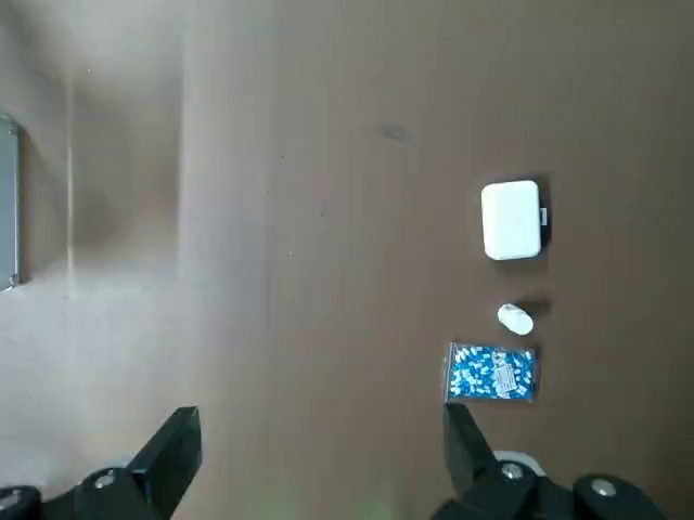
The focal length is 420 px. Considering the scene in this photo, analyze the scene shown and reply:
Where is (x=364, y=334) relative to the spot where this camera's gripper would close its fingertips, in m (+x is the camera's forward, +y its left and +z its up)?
(0.489, -0.034, -0.056)

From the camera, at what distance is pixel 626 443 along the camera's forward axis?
2.192ft

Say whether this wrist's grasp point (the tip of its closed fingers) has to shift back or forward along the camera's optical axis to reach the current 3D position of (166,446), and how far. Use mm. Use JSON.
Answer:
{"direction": "back", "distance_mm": 42}

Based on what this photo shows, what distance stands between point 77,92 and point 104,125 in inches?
2.26

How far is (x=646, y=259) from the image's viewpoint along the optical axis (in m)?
0.628

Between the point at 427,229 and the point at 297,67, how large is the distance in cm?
29.7

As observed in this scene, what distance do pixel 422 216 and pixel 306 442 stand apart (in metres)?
0.402

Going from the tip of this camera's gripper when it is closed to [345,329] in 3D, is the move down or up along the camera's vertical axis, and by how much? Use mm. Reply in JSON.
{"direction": "down", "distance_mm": 50}

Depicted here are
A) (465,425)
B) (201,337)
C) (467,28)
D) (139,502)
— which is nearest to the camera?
(139,502)

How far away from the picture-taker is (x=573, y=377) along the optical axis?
2.143 feet

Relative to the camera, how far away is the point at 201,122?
0.602m

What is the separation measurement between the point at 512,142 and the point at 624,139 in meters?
0.162

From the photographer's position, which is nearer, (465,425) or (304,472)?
(465,425)

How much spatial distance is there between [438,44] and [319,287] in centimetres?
38.7

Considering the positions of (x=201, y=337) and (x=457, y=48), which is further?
(x=201, y=337)

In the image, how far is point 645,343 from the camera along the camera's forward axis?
646 mm

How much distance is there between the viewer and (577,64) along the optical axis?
1.936 feet

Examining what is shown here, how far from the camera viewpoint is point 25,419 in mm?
665

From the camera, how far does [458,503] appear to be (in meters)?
0.081

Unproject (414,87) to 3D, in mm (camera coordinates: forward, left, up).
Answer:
(595, -94, 249)

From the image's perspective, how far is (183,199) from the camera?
2.025 feet

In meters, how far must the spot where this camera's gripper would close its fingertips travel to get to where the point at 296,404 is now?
0.538

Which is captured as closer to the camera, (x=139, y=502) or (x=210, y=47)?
(x=139, y=502)

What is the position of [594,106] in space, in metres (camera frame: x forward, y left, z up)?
(0.598, -0.354, 0.223)

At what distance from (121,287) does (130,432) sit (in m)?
0.238

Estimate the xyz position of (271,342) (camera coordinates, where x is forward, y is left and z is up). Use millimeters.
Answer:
(647, 118, -125)

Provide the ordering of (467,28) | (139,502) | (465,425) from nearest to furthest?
(139,502) < (465,425) < (467,28)
